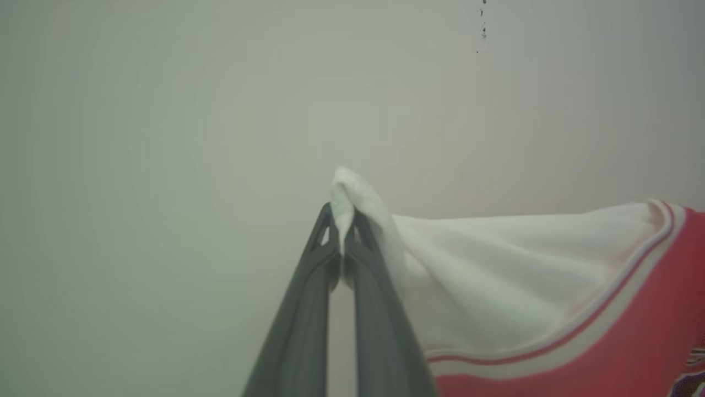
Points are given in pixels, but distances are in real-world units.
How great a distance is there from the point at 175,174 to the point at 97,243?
131 millimetres

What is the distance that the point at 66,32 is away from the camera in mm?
298

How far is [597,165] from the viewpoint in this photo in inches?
10.75

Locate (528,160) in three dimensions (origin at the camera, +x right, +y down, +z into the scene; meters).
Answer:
(0.184, -0.030, 0.277)

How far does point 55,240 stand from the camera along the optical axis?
303 millimetres

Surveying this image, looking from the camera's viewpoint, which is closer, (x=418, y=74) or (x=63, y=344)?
(x=418, y=74)

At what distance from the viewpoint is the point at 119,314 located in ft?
1.042

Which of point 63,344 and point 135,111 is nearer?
point 135,111

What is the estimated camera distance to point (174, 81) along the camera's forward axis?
277 millimetres

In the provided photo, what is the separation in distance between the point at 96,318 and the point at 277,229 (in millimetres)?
268

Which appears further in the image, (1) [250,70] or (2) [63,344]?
(2) [63,344]

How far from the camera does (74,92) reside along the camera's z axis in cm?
28.6

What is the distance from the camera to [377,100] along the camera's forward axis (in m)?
0.276

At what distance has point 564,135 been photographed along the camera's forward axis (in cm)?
27.7

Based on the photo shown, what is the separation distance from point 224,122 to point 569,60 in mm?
360

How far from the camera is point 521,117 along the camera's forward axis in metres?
0.278

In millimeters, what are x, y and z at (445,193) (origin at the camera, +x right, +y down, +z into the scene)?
(98, 5, 280)

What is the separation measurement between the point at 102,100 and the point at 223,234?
7.63 inches

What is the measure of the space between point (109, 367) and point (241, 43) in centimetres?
43.8

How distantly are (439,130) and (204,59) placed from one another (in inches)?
9.90

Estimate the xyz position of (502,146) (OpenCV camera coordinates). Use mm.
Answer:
(156, -43, 277)
